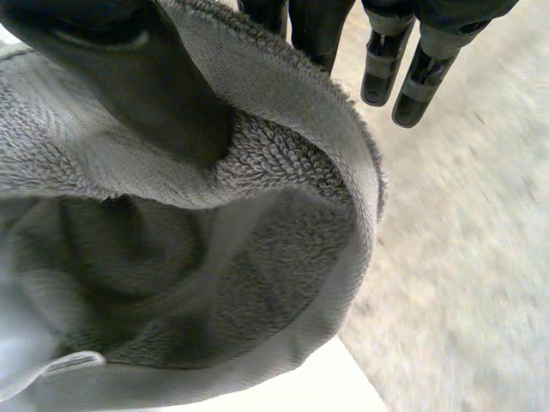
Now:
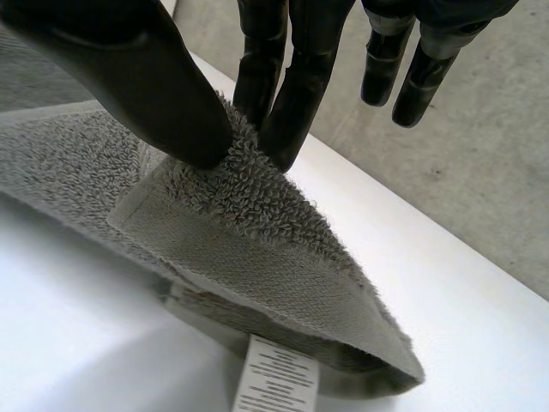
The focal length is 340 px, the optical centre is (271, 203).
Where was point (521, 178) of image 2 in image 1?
[441, 341]
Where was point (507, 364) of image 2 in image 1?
out of view
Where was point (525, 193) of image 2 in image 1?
[442, 358]
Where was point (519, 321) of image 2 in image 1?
out of view
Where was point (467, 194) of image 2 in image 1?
[389, 339]
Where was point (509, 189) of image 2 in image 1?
[429, 349]
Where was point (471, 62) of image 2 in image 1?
[425, 214]
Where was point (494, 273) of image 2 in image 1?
out of view
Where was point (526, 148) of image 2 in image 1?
[452, 315]
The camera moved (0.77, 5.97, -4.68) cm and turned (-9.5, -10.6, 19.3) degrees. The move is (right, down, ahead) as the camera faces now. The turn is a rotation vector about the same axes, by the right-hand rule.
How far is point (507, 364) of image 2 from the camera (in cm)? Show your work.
Same point in image 1: out of view, so can't triangulate
Estimated depth ~ 34.4 cm
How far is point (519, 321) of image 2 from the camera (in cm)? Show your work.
Same point in image 1: out of view, so can't triangulate
Estimated depth ~ 44.0 cm
